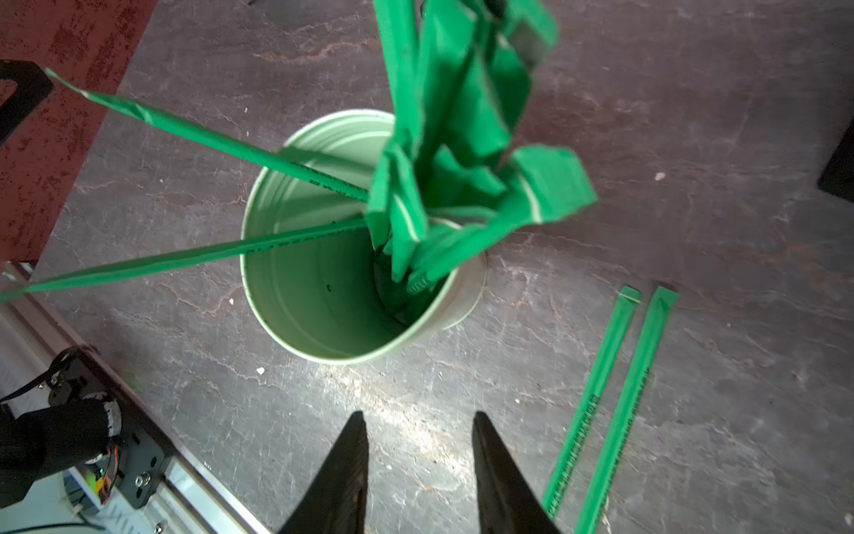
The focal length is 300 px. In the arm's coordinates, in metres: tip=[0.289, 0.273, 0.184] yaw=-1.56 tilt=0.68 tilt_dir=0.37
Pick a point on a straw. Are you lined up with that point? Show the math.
Straw: pixel (630, 295)
Going straight down, the gripper lands at: (478, 359)
Gap right in the image ≈ 0.118 m
Gap up in the image ≈ 0.050 m
Image right, in the arm's axes = (cos(yaw), sin(yaw)) = (cos(-1.56), sin(-1.56)) = (0.011, -1.000)
Image up, in the arm's axes = (-sin(yaw), cos(yaw)) = (1.000, 0.011)
Move = gap right * image right + gap up * image up = 0.118 * (0.011, -1.000) + 0.050 * (1.000, 0.011) = (0.051, -0.117) m
Goal = tip + move = (0.289, 0.273) + (0.051, -0.117) = (0.340, 0.156) m
Distance to move = sqrt(0.051^2 + (-0.117)^2) = 0.128 m
Lined up (within 0.02 m)? 0.128 >= 0.02, so no
